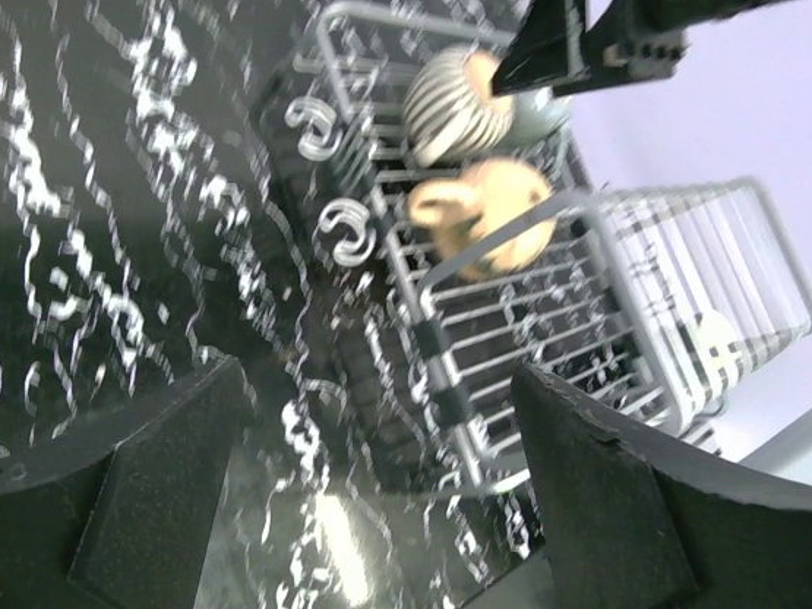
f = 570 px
### Does the tan cup at (461, 210) sit on the left-hand side of the gripper in this picture? Answer yes or no.
no

